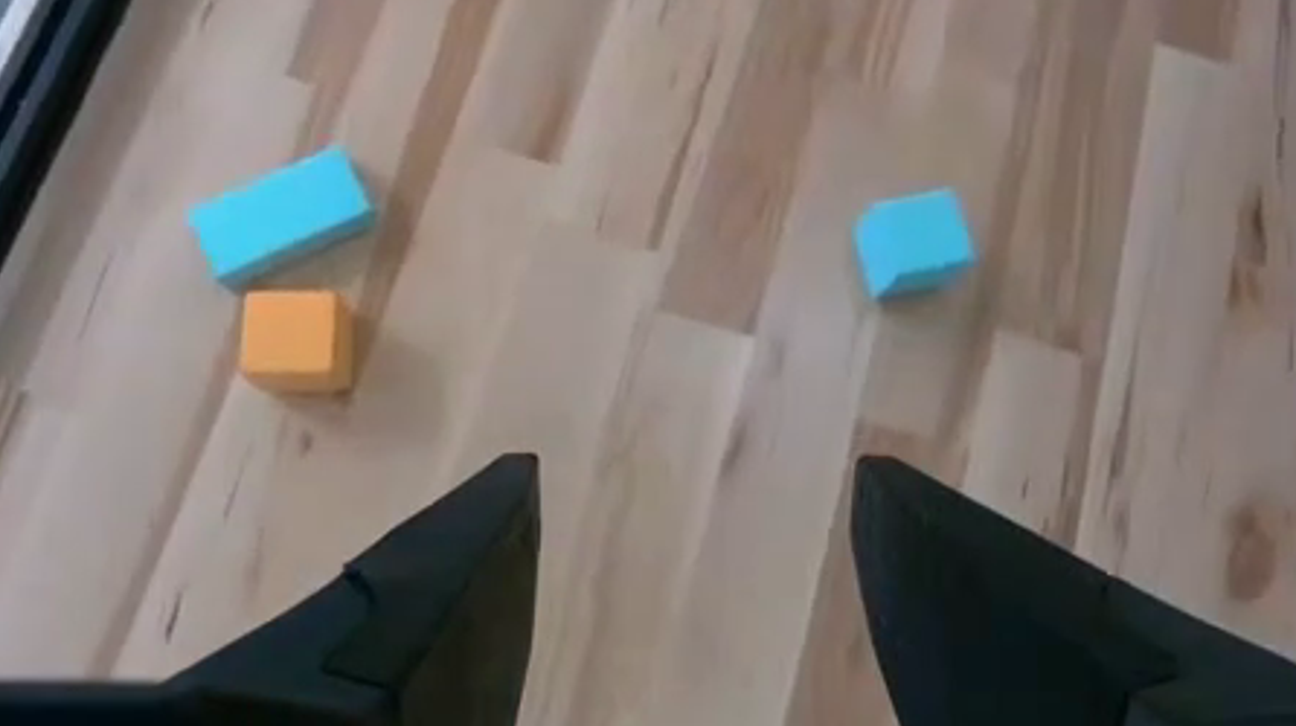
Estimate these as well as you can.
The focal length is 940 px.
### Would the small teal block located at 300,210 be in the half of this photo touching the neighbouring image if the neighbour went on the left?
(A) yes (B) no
A

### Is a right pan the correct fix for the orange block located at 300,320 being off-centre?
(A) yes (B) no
B

